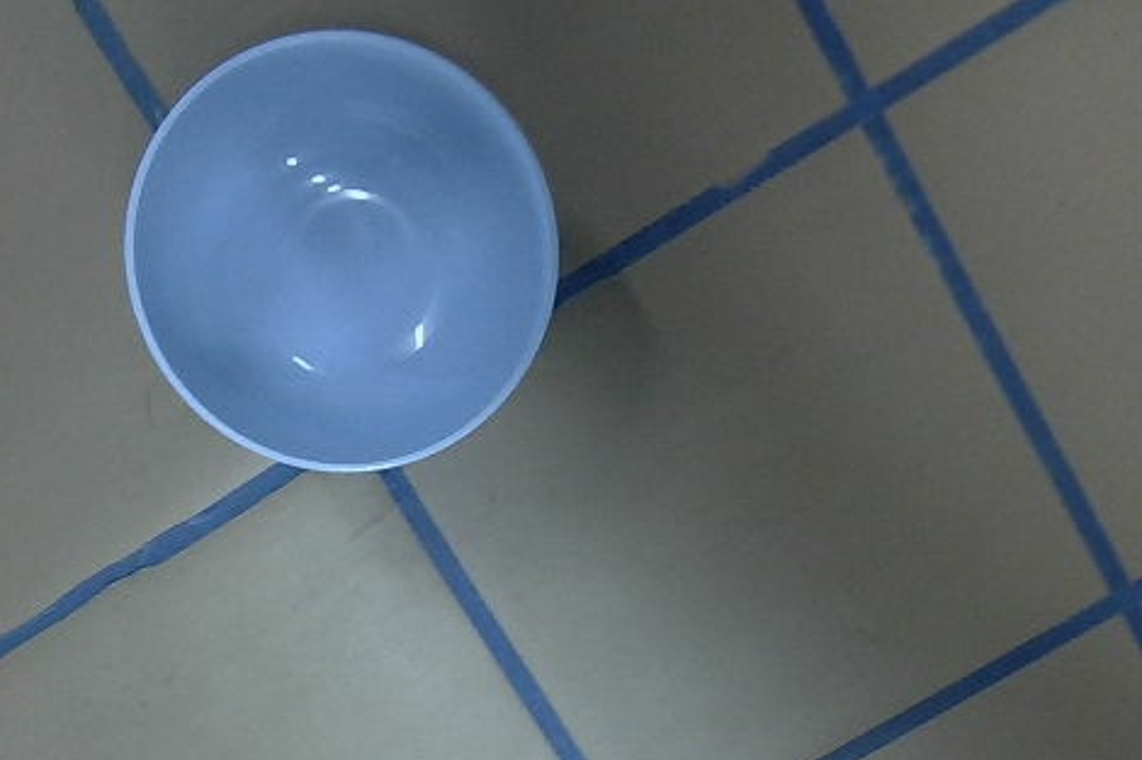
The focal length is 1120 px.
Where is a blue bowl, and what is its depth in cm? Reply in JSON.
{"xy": [341, 246], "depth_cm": 44.8}
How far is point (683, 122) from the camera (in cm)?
44.6
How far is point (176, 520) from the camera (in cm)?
47.4
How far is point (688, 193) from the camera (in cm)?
45.1
